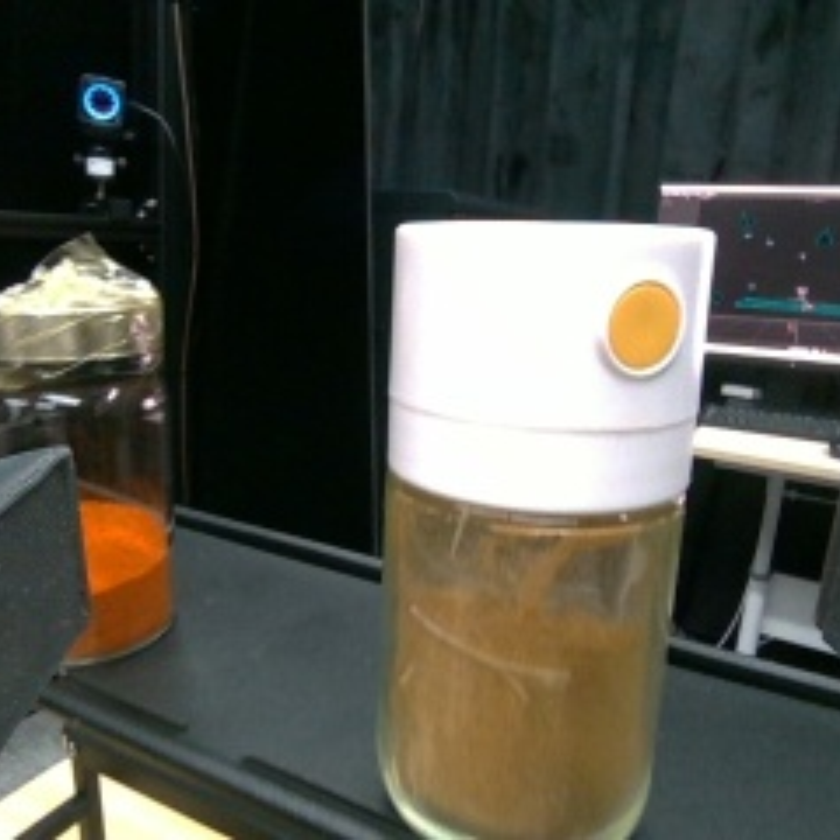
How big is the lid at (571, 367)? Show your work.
Actual span ≈ 5.3 cm
Edge pixels: (394, 360), (698, 372)
Span in pixels = sqrt((698 - 394)^2 + (372 - 360)^2) = 304 px
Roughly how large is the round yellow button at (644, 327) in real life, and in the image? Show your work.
Actual span ≈ 1.5 cm
Edge pixels: (644, 281), (644, 372)
Span in pixels = 372 - 281 = 91 px
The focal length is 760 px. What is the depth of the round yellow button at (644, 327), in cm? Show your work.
Depth = focal length * actual span / span in pixels = 760 * 1.5 / 91 = 12.5 cm
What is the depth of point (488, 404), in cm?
12.6
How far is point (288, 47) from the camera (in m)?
1.244
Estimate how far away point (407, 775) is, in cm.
15.4
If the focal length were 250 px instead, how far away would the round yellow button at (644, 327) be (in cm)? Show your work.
Depth = focal length * actual span / span in pixels = 250 * 1.5 / 91 = 4.1 cm
